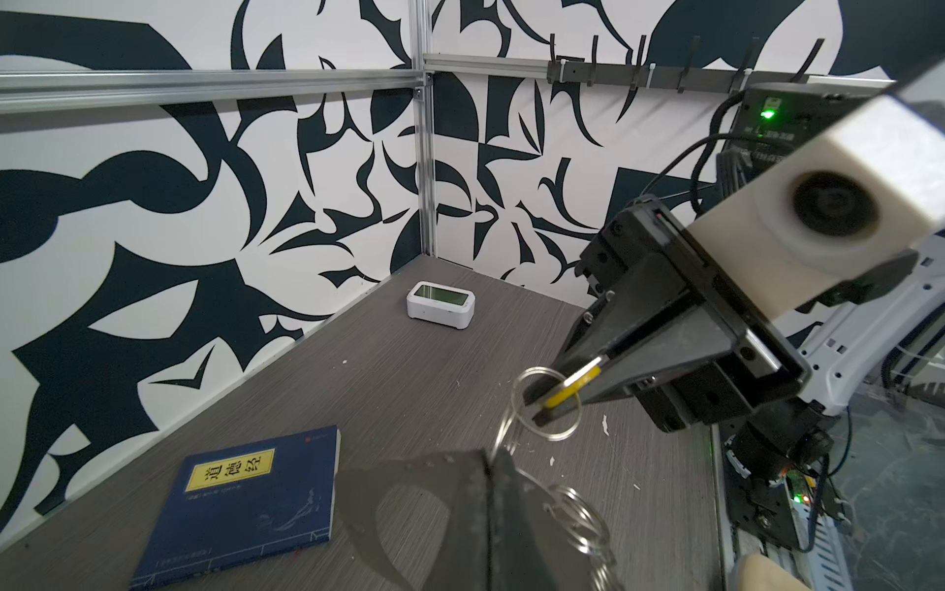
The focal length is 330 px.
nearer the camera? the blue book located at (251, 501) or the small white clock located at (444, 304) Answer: The blue book is closest.
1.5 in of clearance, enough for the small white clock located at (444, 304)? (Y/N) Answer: N
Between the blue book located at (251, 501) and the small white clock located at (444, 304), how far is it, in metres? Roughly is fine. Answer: approx 0.40 m
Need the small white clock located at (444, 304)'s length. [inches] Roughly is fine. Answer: Around 6 in, longest side.
